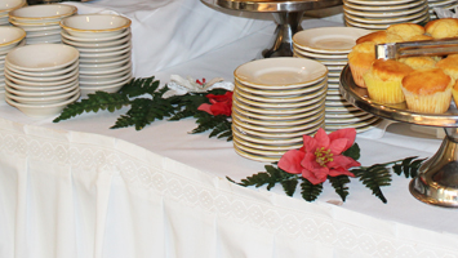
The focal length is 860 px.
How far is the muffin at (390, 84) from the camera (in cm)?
106.1
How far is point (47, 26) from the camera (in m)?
1.579
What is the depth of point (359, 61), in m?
1.116
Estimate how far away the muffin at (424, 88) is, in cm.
102.5
